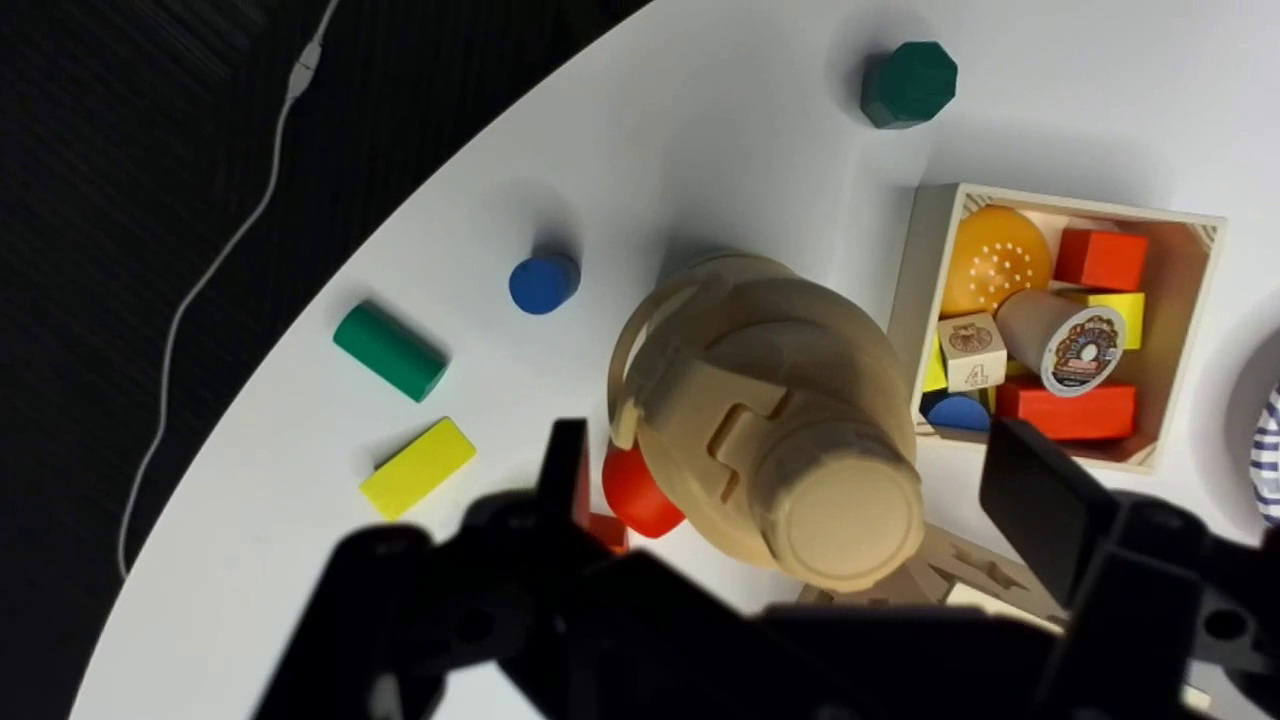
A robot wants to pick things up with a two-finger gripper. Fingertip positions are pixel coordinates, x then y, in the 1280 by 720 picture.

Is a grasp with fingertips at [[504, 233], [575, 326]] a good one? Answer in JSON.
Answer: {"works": false, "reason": "blocked"}

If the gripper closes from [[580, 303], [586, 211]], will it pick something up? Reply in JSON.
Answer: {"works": false, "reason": "slips"}

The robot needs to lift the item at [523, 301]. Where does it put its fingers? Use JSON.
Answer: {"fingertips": [[542, 240], [550, 320]]}

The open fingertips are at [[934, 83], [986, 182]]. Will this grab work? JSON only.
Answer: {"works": false, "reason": "finger_hits_object"}

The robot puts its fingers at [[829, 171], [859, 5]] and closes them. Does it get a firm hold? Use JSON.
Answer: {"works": false, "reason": "slips"}

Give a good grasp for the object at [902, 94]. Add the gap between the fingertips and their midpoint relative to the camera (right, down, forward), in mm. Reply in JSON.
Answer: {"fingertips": [[875, 38], [922, 143]], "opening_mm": 61, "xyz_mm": [135, -144, 391]}

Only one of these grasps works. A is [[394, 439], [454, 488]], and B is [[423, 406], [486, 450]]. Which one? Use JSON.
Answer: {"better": "A", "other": "slips"}

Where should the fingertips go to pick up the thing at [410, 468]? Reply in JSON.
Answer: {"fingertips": [[395, 430], [450, 496]]}

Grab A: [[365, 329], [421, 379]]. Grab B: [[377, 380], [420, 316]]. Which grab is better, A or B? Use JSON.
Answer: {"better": "B", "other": "too_narrow"}

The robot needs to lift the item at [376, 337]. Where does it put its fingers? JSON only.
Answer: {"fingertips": [[333, 318], [462, 383]]}

